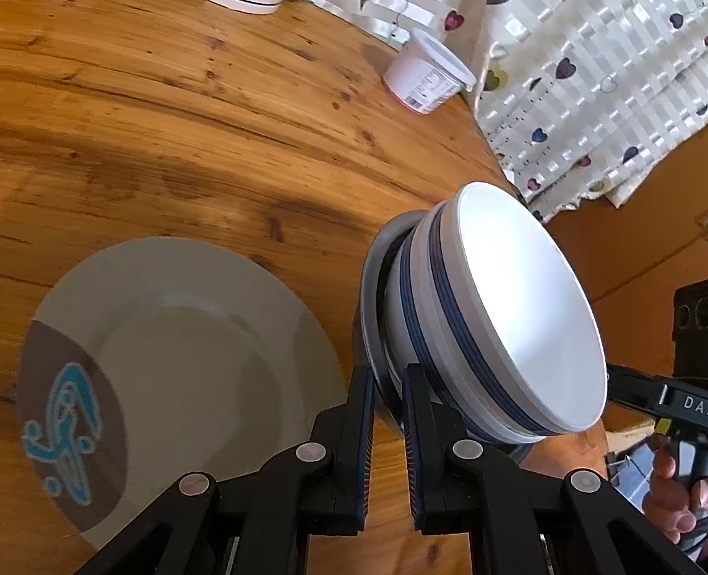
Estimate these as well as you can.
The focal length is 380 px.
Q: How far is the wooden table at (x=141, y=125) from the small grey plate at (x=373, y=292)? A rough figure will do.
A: 21 cm
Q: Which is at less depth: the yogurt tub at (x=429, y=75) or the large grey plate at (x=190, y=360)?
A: the large grey plate
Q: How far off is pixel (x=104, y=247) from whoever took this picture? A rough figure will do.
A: 17 cm
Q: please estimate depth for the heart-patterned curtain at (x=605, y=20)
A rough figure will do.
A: 51 cm
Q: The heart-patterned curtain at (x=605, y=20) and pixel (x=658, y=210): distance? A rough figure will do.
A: 59 cm
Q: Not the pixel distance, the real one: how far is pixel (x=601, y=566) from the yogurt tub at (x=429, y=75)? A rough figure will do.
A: 52 cm
